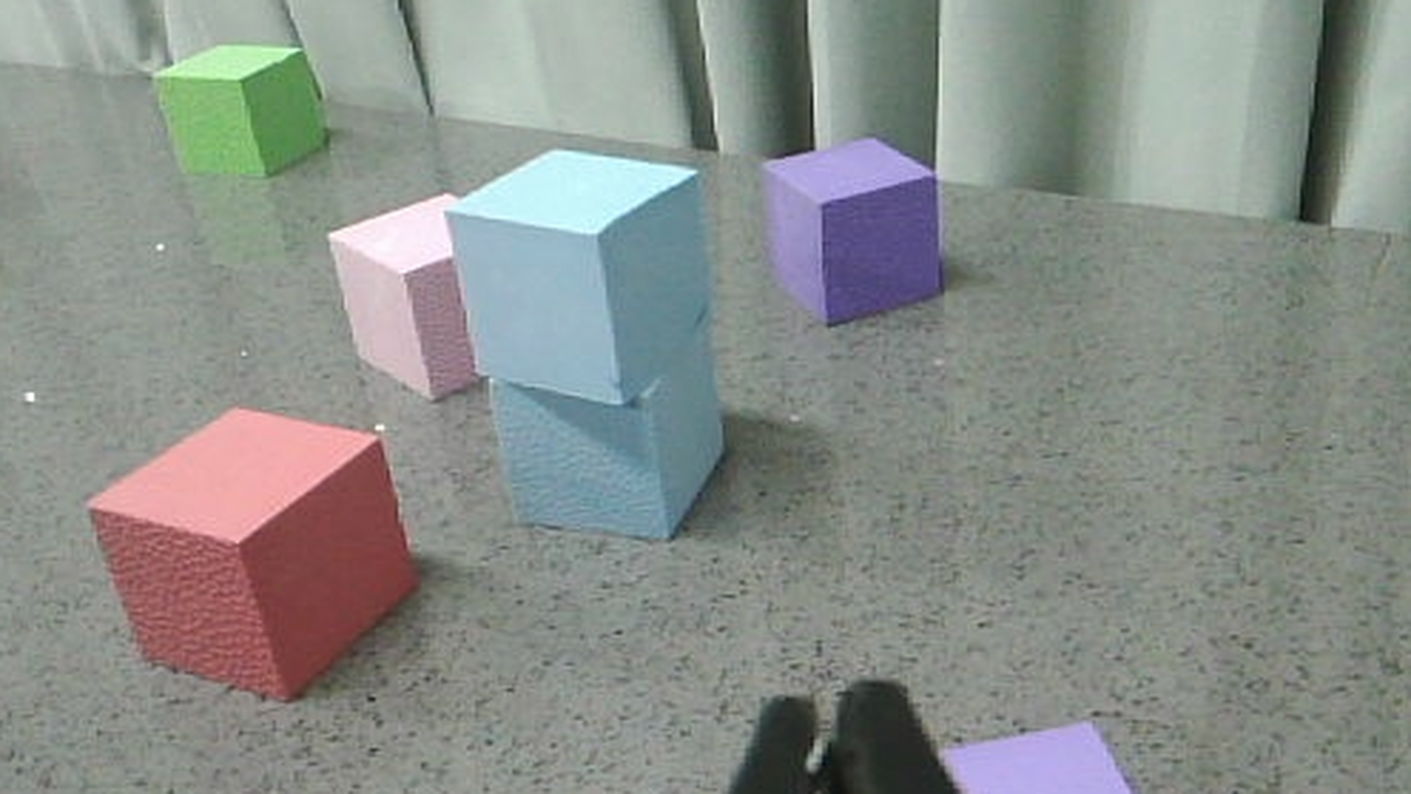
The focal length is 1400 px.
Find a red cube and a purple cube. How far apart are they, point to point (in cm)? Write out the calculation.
Red cube: at (251, 544), depth ≈ 40.4 cm
Purple cube: at (852, 206), depth ≈ 60.6 cm
Difference across the image ≈ 21.8 cm
Depth difference = 60.6 - 40.4 = 20.2 cm
Total distance = √(difference across the image² + depth difference²) = √(21.8² + 20.2²) = 29.7 cm
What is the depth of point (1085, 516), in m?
0.491
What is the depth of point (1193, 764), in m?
0.386
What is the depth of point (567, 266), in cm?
43.6
